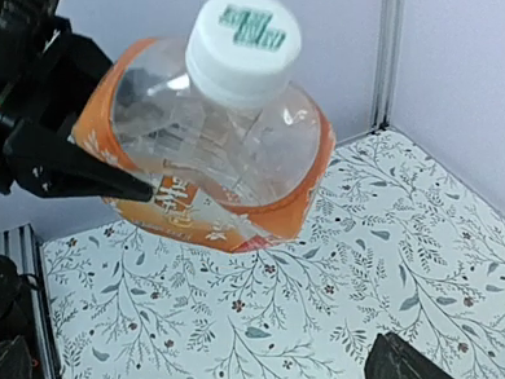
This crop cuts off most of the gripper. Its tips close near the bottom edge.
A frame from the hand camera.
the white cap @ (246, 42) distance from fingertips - 3.1 in
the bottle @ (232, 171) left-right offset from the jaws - Right by 0.5 in
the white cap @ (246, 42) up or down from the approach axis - Up
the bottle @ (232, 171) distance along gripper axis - 2.8 in
